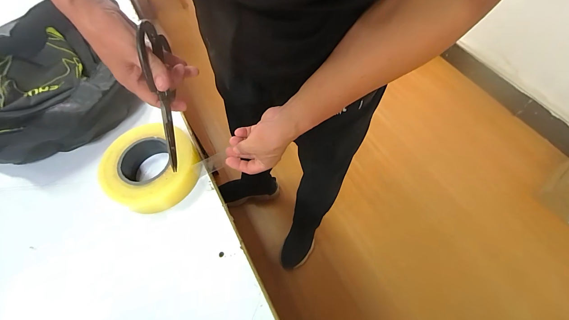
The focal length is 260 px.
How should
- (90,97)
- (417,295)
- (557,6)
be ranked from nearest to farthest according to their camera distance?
(90,97) < (417,295) < (557,6)

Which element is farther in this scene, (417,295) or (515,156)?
(515,156)

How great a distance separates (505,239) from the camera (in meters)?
0.958

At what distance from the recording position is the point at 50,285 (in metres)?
0.664

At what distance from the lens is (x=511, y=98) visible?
1.322 metres

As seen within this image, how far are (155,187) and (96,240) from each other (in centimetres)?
60.7

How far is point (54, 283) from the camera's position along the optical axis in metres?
0.671

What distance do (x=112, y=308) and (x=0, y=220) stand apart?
372 millimetres

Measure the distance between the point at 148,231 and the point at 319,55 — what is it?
91.8 cm

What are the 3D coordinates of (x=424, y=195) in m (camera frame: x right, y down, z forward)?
(0.614, 0.156, 1.147)

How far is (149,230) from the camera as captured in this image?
0.960m

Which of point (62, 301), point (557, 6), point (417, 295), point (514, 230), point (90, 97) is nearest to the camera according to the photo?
point (90, 97)

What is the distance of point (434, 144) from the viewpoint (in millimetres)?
1393

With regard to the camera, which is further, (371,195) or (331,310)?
(371,195)

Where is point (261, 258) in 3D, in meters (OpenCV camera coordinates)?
(-0.090, 0.391, 1.030)

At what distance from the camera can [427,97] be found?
153.7 cm

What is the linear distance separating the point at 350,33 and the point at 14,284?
0.864 metres

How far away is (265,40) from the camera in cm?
31.8

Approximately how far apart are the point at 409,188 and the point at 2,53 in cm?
138.2

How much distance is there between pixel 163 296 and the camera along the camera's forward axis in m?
0.893

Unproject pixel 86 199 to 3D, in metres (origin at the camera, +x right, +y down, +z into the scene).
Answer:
(-0.637, 0.128, 0.838)

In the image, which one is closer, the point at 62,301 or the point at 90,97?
the point at 90,97

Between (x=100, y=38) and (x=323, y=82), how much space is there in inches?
9.89
